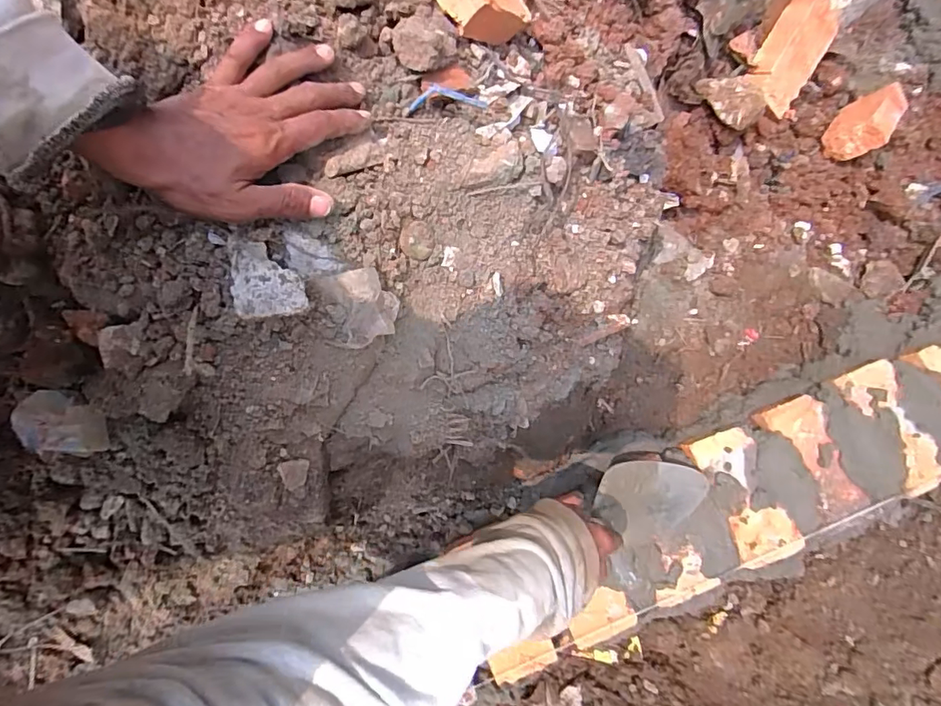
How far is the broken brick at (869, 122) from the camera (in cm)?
73.2
